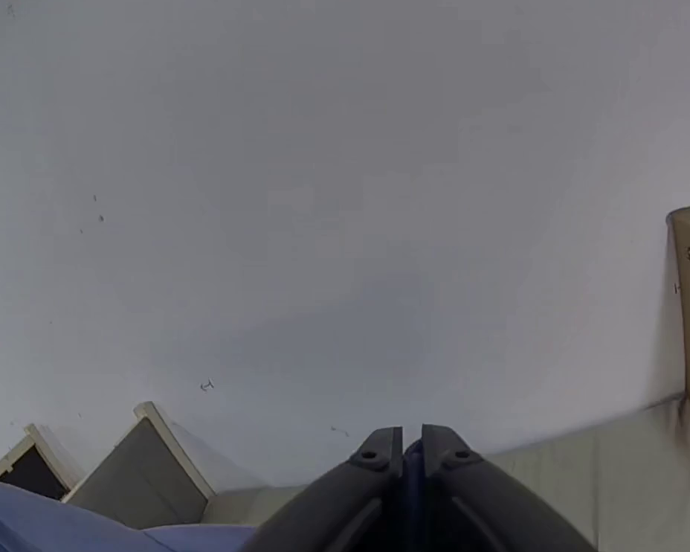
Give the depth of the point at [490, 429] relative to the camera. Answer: around 98.7 cm
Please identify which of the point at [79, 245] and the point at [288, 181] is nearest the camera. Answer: the point at [288, 181]
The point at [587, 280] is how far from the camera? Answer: around 80.7 cm
